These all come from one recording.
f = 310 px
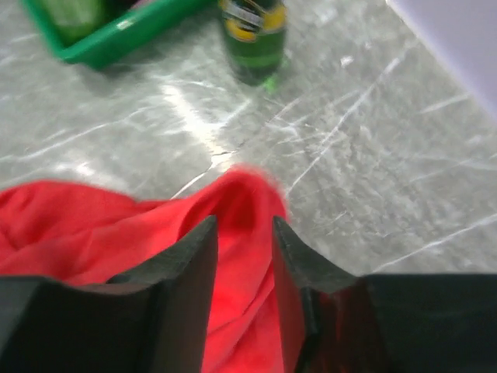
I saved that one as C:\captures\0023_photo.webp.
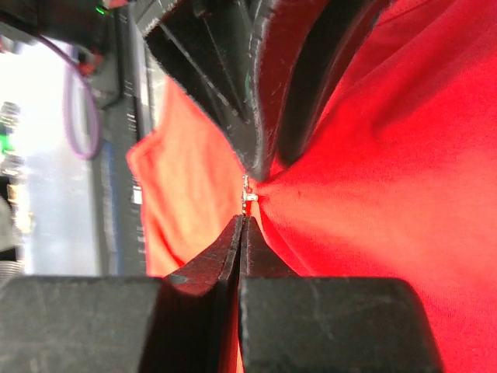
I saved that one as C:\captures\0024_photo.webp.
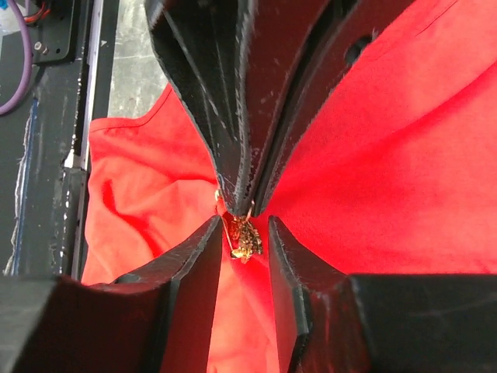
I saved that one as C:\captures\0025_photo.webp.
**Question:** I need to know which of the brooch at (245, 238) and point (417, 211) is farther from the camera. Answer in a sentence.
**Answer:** Of the brooch at (245, 238) and point (417, 211), the camera is farther from point (417, 211).

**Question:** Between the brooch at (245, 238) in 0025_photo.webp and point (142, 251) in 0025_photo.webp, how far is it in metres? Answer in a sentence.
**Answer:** From point (142, 251) in 0025_photo.webp to the brooch at (245, 238) in 0025_photo.webp it is 0.163 meters.

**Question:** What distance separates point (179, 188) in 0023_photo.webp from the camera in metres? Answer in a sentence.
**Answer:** From the lens, point (179, 188) in 0023_photo.webp is about 0.358 meters away.

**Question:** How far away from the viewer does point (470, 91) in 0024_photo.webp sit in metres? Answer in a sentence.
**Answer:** Point (470, 91) in 0024_photo.webp sits 0.138 meters from the camera.

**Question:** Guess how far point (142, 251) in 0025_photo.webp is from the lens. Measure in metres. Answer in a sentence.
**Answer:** The distance between the lens and point (142, 251) in 0025_photo.webp is 0.267 meters.

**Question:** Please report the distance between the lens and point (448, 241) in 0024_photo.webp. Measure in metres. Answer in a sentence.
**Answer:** The z-distance from the camera to point (448, 241) in 0024_photo.webp is 0.146 meters.

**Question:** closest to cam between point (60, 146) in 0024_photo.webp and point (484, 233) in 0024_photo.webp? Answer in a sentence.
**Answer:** Of the two, point (60, 146) in 0024_photo.webp and point (484, 233) in 0024_photo.webp, the one nearest the camera is point (484, 233) in 0024_photo.webp.

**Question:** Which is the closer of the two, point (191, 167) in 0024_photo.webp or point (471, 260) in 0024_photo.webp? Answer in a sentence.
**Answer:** Checking point (191, 167) in 0024_photo.webp against point (471, 260) in 0024_photo.webp, the one with less depth is point (471, 260) in 0024_photo.webp.

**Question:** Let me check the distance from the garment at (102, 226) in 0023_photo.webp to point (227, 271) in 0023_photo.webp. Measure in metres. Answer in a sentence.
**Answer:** A straight line from the garment at (102, 226) in 0023_photo.webp to point (227, 271) in 0023_photo.webp would be 0.149 meters long.

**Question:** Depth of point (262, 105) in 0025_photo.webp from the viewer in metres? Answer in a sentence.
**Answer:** The camera is separated from point (262, 105) in 0025_photo.webp by 0.085 meters.

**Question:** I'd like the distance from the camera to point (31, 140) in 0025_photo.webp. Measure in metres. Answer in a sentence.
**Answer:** From where the picture was taken, point (31, 140) in 0025_photo.webp is about 0.342 meters away.

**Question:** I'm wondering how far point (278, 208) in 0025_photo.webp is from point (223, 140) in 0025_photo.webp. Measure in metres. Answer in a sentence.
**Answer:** As the crow flies, point (223, 140) in 0025_photo.webp to point (278, 208) in 0025_photo.webp is 0.133 meters.

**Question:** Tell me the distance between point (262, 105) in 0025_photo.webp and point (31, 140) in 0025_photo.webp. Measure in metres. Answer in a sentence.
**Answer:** The real-world distance between point (262, 105) in 0025_photo.webp and point (31, 140) in 0025_photo.webp is approximately 0.362 meters.

